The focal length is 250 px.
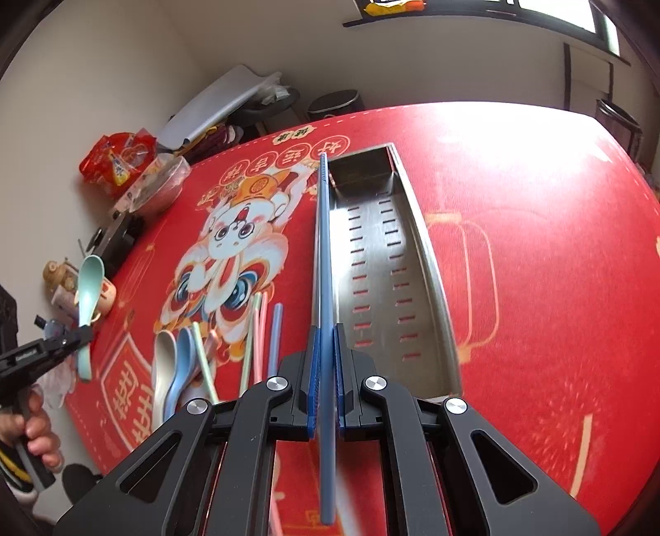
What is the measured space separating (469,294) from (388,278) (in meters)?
0.07

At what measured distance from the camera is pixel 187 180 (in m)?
0.59

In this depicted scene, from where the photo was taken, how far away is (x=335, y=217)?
0.29 meters

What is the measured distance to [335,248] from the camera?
26.1cm

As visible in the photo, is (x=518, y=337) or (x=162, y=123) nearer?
(x=518, y=337)

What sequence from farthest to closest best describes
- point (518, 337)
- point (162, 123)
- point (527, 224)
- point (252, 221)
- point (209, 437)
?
point (162, 123) → point (252, 221) → point (527, 224) → point (518, 337) → point (209, 437)

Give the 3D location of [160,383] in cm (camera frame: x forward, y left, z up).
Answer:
(22.1, 18.2, -12.1)

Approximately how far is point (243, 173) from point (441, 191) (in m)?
0.37

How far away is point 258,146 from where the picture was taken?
1.691 ft

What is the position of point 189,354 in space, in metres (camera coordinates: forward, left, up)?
(0.230, 0.142, -0.084)

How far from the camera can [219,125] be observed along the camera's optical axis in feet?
2.60

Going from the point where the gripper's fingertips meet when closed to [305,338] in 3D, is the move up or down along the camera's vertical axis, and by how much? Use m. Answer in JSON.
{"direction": "down", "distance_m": 0.021}

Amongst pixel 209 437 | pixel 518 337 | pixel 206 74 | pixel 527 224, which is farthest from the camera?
pixel 206 74

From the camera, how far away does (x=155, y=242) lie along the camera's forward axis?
465 millimetres

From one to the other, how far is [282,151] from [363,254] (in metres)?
0.32

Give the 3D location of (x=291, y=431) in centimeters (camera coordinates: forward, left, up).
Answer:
(6.5, 1.0, -4.7)

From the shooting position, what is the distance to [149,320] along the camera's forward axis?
12.83 inches

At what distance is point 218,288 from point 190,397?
0.14 meters

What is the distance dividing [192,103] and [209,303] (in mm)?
1018

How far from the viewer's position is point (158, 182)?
498 millimetres

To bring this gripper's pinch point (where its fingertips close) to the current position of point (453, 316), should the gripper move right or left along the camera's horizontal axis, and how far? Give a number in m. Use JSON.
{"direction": "right", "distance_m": 0.101}

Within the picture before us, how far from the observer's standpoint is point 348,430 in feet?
0.21

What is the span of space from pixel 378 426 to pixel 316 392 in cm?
2.6

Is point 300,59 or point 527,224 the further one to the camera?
point 300,59

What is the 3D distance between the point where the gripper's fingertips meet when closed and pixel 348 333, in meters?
0.08

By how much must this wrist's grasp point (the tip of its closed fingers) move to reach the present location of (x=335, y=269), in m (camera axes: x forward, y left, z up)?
(0.118, -0.009, 0.041)

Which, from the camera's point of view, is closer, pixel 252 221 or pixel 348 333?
pixel 348 333
